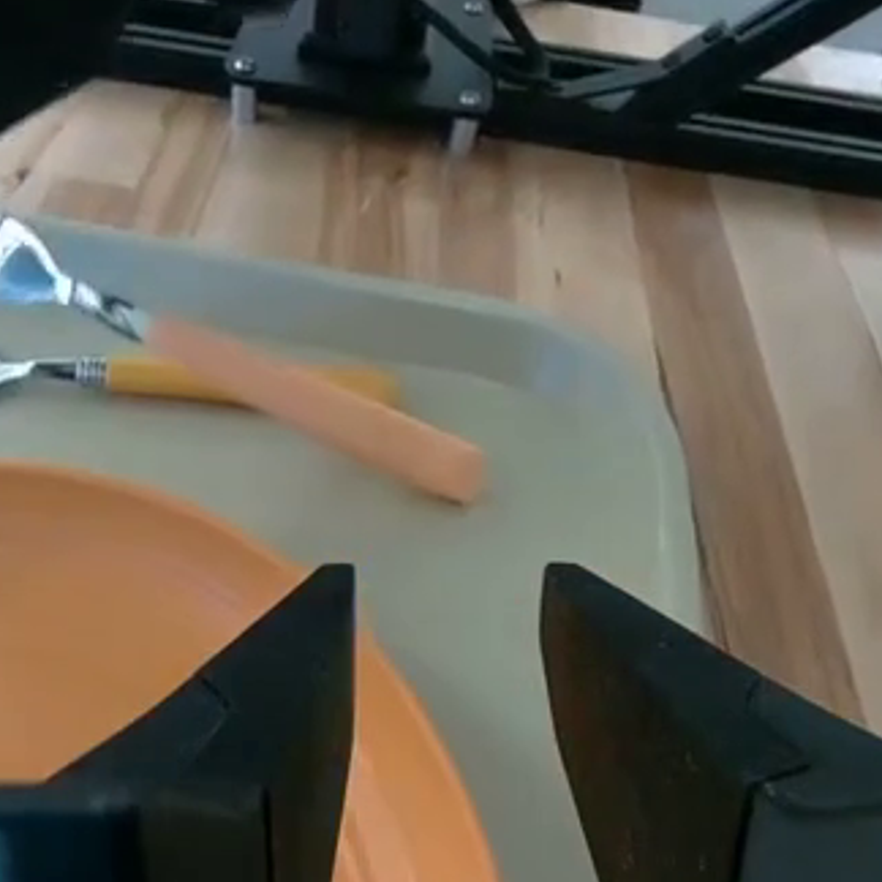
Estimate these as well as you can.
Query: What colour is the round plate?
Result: The round plate is orange.
Query: Which side of the fingers is the spot at (317, 412) on, and how far over? No need to be exact.
Result: 3 cm to the left.
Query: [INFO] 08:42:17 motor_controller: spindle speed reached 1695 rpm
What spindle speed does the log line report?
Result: 1695 rpm
Query: Tell me how much farther the gripper must advance to line up with the spot at (317, 412). No need to be exact.
Result: About 18 cm.
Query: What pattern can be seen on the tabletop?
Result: The tabletop has a wood grain pattern with strips of lighter and darker brown.
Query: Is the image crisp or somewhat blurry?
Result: Somewhat blurry
